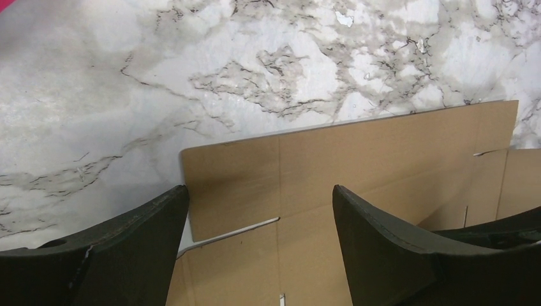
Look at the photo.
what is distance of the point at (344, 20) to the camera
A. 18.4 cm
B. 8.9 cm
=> A. 18.4 cm
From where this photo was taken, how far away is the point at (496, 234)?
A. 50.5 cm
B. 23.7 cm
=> B. 23.7 cm
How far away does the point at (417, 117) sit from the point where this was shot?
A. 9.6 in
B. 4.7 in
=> A. 9.6 in
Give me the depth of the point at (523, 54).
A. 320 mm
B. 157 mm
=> A. 320 mm
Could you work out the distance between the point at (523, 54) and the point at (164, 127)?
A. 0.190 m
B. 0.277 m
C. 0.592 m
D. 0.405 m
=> D. 0.405 m
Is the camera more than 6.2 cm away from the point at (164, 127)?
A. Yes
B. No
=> A. Yes
